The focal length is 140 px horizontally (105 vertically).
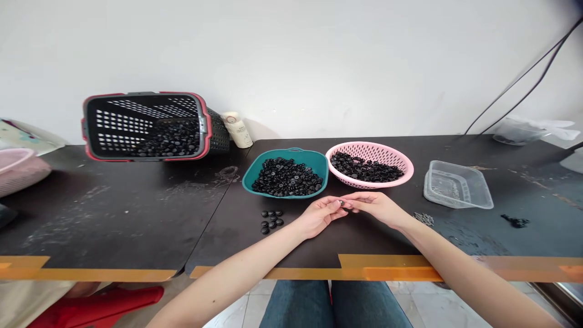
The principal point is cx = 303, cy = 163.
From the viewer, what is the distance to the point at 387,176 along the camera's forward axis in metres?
0.405

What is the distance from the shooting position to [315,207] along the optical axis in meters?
0.320

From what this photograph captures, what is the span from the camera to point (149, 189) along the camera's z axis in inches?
17.94

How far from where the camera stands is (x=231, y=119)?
0.493 meters

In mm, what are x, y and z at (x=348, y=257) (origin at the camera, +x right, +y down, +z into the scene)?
(88, 243, 282)

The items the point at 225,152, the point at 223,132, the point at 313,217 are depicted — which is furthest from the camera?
the point at 225,152

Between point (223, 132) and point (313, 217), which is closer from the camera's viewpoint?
point (313, 217)

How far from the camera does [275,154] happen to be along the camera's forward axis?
0.472m

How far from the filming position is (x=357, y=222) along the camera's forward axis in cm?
39.0

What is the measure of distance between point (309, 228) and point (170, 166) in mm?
597

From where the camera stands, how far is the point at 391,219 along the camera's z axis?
0.271m

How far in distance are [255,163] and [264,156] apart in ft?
0.159

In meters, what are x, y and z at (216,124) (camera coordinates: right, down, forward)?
(-0.299, -0.180, 0.493)

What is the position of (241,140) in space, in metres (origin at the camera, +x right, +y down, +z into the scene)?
(-0.250, -0.128, 0.577)

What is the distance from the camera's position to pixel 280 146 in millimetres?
678

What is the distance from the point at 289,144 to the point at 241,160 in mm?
233

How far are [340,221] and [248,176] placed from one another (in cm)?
29.4

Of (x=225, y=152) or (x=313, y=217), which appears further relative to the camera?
(x=225, y=152)

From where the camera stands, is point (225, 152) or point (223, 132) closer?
point (223, 132)

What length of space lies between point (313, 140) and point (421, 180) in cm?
44.6

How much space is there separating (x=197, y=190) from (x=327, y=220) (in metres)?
0.404

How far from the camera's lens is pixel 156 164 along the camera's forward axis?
0.552 m

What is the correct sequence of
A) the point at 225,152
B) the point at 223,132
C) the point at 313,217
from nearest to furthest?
the point at 313,217 → the point at 223,132 → the point at 225,152
